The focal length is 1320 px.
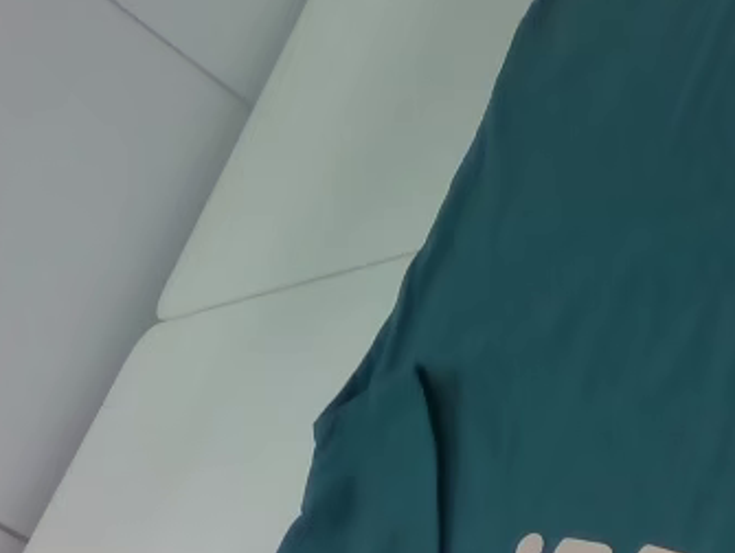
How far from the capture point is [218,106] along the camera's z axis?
1.068m

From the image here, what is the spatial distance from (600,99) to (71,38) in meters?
0.491

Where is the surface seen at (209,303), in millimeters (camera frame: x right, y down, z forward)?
(-108, 19, 912)

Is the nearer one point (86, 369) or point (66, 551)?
point (66, 551)

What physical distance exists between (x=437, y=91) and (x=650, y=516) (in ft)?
1.302

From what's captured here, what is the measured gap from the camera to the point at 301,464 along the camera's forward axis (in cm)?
68.5

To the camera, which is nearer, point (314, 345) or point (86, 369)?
point (314, 345)

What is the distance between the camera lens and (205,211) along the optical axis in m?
1.025

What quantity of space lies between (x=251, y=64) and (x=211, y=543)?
1.607 ft

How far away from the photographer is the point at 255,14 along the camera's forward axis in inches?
43.15

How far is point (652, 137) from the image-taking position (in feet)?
1.949

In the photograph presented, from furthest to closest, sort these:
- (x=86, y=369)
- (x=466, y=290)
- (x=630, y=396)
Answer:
1. (x=86, y=369)
2. (x=466, y=290)
3. (x=630, y=396)

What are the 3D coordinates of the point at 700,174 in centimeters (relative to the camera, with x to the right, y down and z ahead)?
(13.9, -4.3, 55.0)

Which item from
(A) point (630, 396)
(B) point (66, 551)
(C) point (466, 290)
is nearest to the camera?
(A) point (630, 396)

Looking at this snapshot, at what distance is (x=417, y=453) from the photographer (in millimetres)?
597

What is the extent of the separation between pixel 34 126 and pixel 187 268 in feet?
0.498

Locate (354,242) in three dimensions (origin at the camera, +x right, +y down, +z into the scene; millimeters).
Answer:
(-8, -20, 780)

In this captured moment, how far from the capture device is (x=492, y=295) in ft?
2.053

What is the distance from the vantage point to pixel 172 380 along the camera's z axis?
2.912ft

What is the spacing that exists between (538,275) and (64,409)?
493 mm

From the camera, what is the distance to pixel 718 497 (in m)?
0.445

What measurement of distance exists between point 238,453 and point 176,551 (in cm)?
6.2

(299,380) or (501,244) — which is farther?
(299,380)
